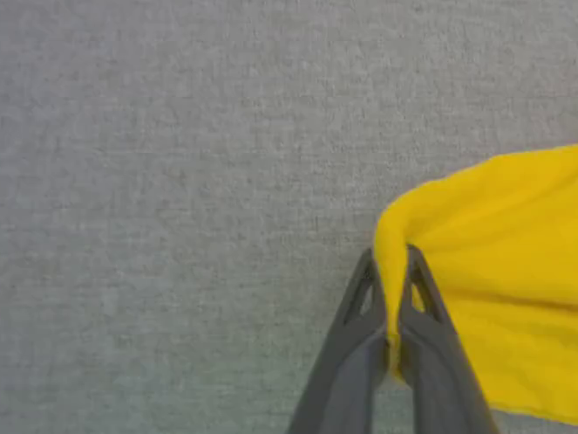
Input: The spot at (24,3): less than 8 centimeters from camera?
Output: no
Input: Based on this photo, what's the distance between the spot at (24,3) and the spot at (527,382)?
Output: Approximately 21.0 centimeters.
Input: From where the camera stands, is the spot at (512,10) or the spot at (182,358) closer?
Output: The spot at (182,358) is the nearer one.
